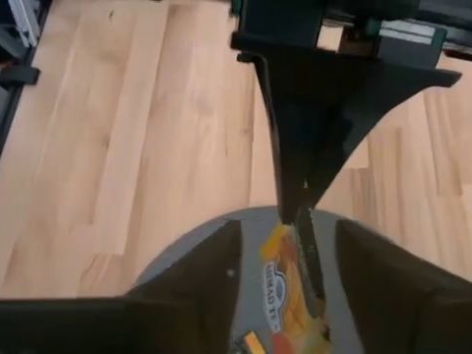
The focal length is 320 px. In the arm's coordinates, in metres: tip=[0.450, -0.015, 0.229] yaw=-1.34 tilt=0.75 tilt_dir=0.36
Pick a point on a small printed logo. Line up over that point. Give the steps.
Small printed logo: at (274, 279)
Spot straight below the gripper: (293, 245)
Error right in the picture ≈ -0.010 m
Error up in the picture ≈ -0.011 m
Picture right, in the arm's axes = (cos(yaw), sin(yaw)) = (cos(-1.34), sin(-1.34)) = (0.229, -0.973)
Picture up, in the arm's axes = (-sin(yaw), cos(yaw)) = (0.973, 0.229)
Move = error right * picture right + error up * picture up = -0.010 * (0.229, -0.973) + (-0.011) * (0.973, 0.229) = (-0.013, 0.007) m
Target = tip + move = (0.450, -0.015) + (-0.013, 0.007) = (0.437, -0.008) m
Distance to move = sqrt((-0.013)^2 + 0.007^2) = 0.015 m
Lined up before moving (within 0.02 m)? 0.015 < 0.02, so yes
